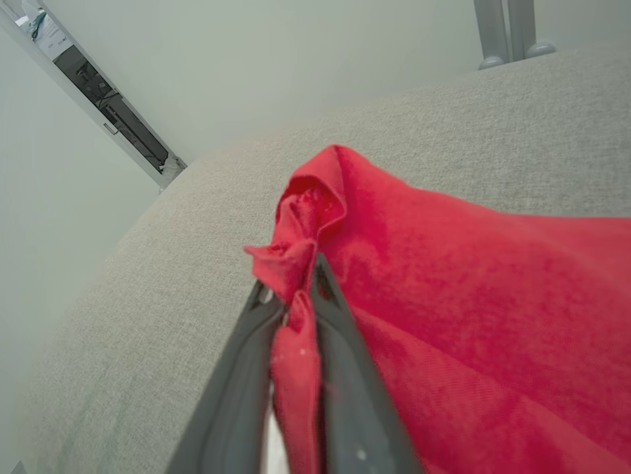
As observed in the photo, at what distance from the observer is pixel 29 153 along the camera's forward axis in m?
0.670

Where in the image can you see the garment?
(455, 276)

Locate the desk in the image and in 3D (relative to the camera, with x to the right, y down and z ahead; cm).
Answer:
[520, 118], at (14.4, -8.3, 23.7)

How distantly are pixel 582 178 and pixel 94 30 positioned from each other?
112.1cm

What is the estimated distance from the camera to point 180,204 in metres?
0.428

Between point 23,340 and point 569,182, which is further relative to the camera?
point 23,340

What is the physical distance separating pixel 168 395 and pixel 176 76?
880 mm

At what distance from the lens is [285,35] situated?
2.146ft

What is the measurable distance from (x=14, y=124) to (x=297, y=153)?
2.394 ft

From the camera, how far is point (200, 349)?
0.737 ft

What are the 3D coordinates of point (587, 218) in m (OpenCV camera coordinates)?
(0.130, -0.009, 0.163)

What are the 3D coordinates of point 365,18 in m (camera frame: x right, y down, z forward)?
(0.088, -0.391, 0.578)

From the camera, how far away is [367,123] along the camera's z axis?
1.109 ft

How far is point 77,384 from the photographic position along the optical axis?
27.6 cm

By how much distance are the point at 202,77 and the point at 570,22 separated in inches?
29.74

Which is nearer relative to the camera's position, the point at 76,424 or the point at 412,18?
the point at 76,424

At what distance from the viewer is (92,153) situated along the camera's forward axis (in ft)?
2.540

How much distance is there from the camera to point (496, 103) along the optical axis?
0.867 ft

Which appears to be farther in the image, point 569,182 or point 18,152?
point 18,152
